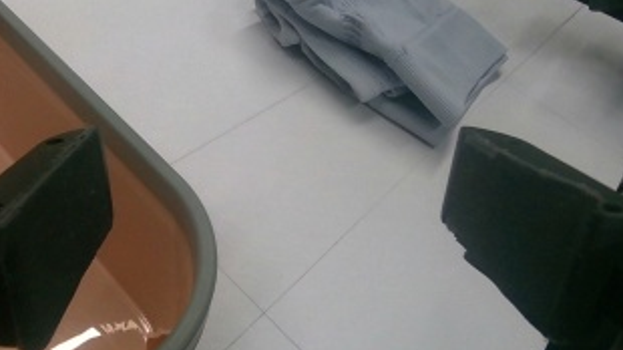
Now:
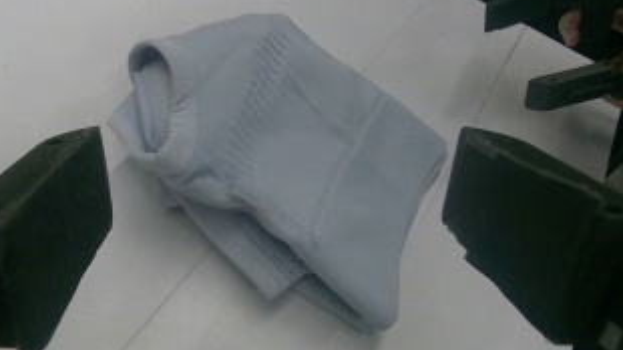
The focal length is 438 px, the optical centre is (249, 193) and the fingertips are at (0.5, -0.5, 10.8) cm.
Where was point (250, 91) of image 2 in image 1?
out of view
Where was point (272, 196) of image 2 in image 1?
[374, 20]
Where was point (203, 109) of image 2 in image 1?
out of view
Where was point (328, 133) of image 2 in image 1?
[412, 16]
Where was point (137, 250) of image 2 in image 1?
[261, 69]
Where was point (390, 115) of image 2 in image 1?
[461, 20]
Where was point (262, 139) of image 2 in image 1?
[364, 2]
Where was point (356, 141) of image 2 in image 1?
[433, 26]
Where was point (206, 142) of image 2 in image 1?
out of view
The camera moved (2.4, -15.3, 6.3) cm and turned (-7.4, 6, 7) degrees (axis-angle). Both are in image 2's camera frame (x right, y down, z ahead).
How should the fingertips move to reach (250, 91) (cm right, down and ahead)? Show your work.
Match in image 1: out of view, so can't triangulate
Estimated depth ≈ 23.0 cm
Right of the camera = (x - centre x) * depth / focal length = (250 - 249) * 23.0 / 438 = 0.1 cm
Down from the camera = (y - centre y) * depth / focal length = (91 - 193) * 23.0 / 438 = -5.4 cm
From the fingertips = (right, down, depth) - fingertips = (0.1, -5.4, 23.0) - (0.5, -0.5, 10.8) = (-0.4, -4.9, 12.2) cm
Is that point where the fingertips would close? no
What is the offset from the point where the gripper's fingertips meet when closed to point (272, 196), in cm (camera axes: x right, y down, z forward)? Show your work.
Match in image 1: (374, 20)
Lens distortion: small
Without the rotation = (374, 20) rotated by (7.4, -6, -7) degrees = (306, -57)
Parallax in y = -57 - 196 = -253 px
Pixels from centre = -57 - 193 = -250 px
Depth = (focal length * move down - pixels from centre * move ahead) / parallax = (438 * (-15.3) - (-250) * 6.3) / (-253) = (-6701.4 - (-1575)) / (-253) = -5126.4 / (-253) = 20.3 cm
Right of the camera = (x - centre x) * depth / focal length = (272 - 249) * 20.3 / 438 = 1.1 cm
Down from the camera = (y - centre y) * depth / focal length = (196 - 193) * 20.3 / 438 = 0.1 cm
From the fingertips = (right, down, depth) - fingertips = (1.1, 0.1, 20.3) - (0.5, -0.5, 10.8) = (0.6, 0.6, 9.5) cm
Is that point where the fingertips would close? no
